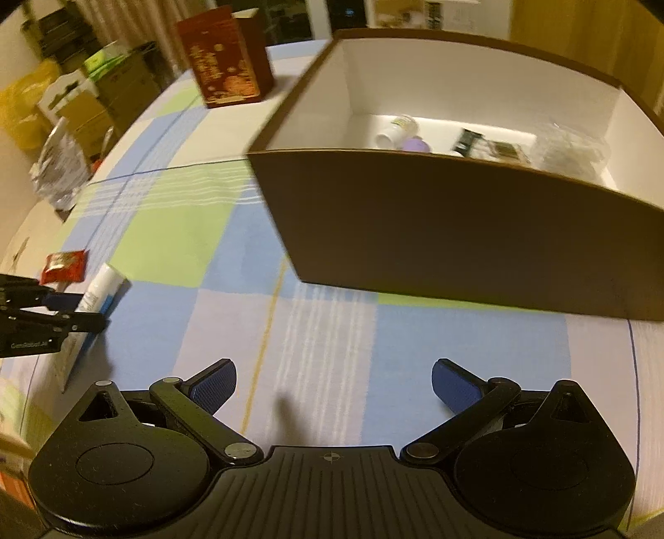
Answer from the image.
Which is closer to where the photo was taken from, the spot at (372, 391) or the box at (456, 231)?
The box at (456, 231)

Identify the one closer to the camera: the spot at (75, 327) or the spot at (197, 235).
The spot at (75, 327)

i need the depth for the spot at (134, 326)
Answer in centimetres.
23.7 cm

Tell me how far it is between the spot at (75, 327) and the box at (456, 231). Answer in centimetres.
30.1 cm

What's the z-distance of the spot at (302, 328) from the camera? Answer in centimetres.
21.5 cm

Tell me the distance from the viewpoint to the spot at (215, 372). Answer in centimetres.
10.9 cm

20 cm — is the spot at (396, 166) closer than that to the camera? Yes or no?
Yes

